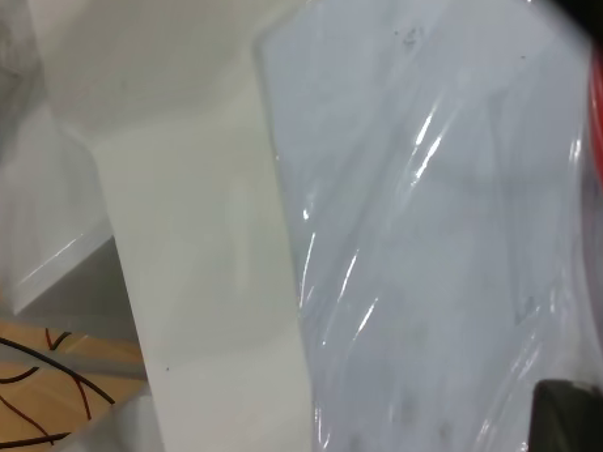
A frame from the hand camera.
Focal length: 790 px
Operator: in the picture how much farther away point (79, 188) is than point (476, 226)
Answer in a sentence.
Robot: Point (79, 188) is farther from the camera than point (476, 226) by 617 mm.
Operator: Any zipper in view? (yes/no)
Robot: no
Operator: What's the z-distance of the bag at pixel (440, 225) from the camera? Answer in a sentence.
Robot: The bag at pixel (440, 225) has a depth from the camera of 300 mm.
